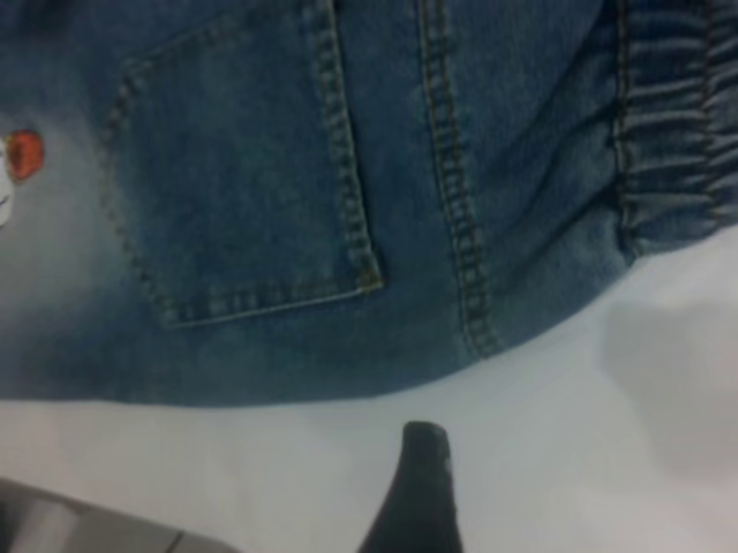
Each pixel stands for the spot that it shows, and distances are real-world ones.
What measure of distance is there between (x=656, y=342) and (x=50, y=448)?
29.9 cm

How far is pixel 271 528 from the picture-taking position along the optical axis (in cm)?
30.0

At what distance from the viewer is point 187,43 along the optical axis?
0.942ft

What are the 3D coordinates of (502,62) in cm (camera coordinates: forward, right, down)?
(21.6, 4.3, -6.7)

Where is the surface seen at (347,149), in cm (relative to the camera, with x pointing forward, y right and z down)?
(25.0, -0.5, -4.8)

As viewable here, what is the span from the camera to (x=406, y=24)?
0.235 meters

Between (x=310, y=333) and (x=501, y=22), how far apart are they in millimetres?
127

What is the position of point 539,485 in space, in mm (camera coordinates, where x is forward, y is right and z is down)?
(240, 60, 69)

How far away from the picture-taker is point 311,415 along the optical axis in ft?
0.927

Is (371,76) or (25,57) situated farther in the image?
(25,57)

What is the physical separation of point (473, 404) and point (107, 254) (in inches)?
7.20

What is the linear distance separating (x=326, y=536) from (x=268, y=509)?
0.098 feet

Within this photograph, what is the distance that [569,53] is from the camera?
0.206m

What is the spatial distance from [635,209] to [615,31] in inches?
1.99

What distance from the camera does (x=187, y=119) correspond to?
0.951 feet

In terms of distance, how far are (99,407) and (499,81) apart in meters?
0.244

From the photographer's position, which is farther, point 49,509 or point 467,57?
point 49,509

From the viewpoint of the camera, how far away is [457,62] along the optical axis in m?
0.224

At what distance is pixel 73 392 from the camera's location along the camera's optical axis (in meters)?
0.347

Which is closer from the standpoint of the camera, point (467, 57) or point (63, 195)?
point (467, 57)

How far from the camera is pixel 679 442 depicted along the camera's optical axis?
0.711ft
